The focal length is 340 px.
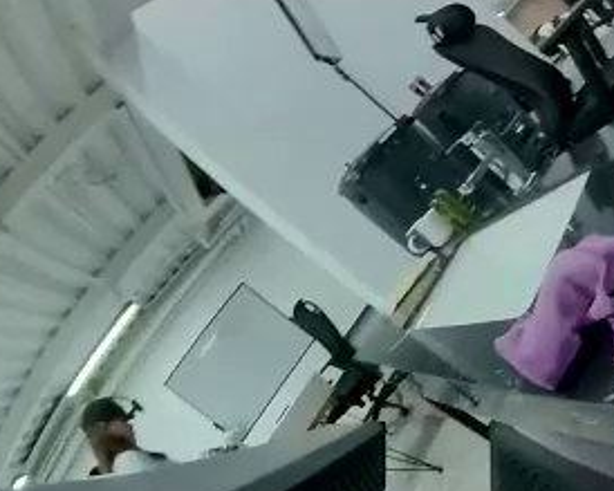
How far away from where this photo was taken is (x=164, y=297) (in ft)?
14.28

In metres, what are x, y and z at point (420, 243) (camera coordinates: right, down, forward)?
(0.336, -0.009, 0.988)

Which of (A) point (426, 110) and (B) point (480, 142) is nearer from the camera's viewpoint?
(B) point (480, 142)

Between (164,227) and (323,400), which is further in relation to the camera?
(164,227)

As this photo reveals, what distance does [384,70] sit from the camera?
2575 millimetres

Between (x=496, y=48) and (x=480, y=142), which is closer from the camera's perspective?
(x=480, y=142)

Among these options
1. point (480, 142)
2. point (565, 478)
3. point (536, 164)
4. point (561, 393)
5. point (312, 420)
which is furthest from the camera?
point (536, 164)

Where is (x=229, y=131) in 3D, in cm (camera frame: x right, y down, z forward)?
(-35.6, -49.8, 154.8)

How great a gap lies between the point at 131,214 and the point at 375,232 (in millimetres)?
2678

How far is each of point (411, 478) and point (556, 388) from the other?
2012 millimetres

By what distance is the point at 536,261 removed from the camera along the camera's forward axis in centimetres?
36.5

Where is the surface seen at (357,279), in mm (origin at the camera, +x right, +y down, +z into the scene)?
(201, 138, 1394)

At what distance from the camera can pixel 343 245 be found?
4.679ft

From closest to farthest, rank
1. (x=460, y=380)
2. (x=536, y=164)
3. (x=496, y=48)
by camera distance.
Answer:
(x=460, y=380) → (x=496, y=48) → (x=536, y=164)

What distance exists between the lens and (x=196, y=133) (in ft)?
5.02

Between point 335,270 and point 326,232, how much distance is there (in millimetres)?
172

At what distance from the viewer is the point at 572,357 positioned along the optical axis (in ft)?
0.61

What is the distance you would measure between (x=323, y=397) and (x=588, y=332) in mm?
1558

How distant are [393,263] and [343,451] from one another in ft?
4.52

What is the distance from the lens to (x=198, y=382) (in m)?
3.31

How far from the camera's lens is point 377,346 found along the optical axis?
2.624 feet

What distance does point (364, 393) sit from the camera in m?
2.45

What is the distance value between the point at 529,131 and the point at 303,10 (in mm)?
1623
